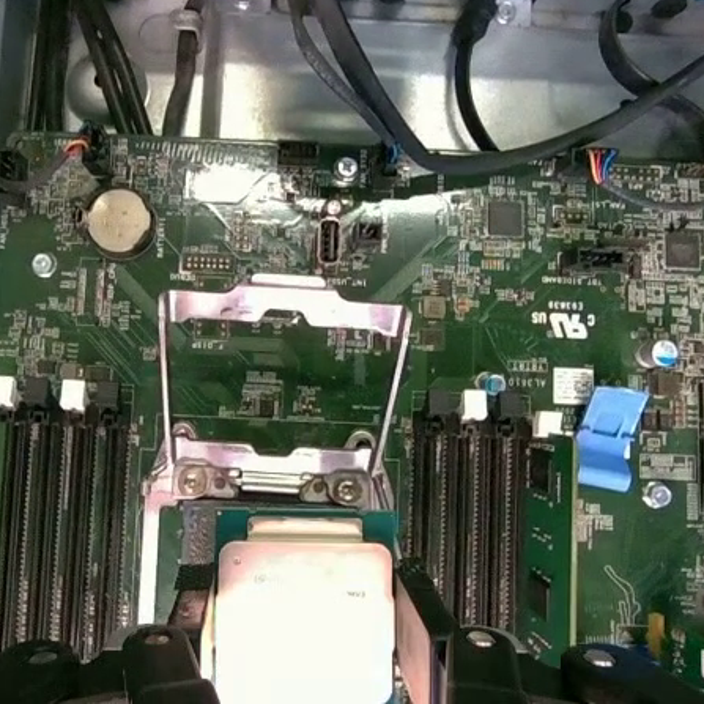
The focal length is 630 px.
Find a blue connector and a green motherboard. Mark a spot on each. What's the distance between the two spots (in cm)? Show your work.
Blue connector: at (611, 419), depth ≈ 19.0 cm
Green motherboard: at (534, 285), depth ≈ 19.8 cm
Offset in the image plane ≈ 4.6 cm
Depth offset = 19.8 − 19.0 = 0.8 cm
Straight-line distance = √(offset in the image plane² + depth offset²) = √(4.6² + 0.8²) = 4.7 cm
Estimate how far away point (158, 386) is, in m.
0.195
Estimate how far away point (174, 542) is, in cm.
18.8
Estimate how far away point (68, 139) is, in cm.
20.1
